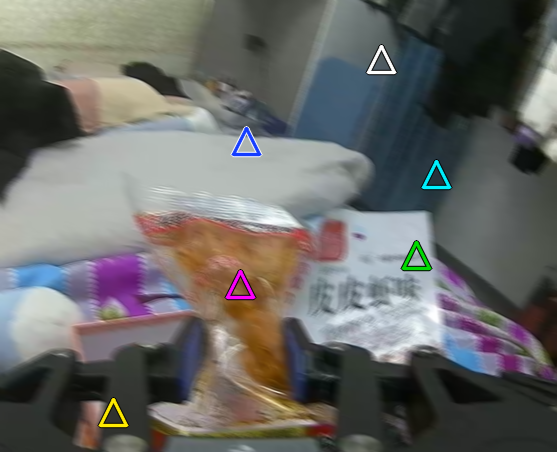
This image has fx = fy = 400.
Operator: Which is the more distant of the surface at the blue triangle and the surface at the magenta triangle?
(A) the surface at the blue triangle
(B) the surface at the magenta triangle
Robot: (A) the surface at the blue triangle
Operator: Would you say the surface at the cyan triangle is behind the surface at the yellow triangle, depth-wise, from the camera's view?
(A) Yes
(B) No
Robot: (A) Yes
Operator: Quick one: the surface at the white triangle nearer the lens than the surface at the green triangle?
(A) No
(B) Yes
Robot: (A) No
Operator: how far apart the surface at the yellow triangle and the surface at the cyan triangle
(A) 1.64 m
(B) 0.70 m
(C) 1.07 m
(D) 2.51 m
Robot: (D) 2.51 m
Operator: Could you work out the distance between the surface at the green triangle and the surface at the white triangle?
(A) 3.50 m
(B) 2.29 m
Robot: (B) 2.29 m
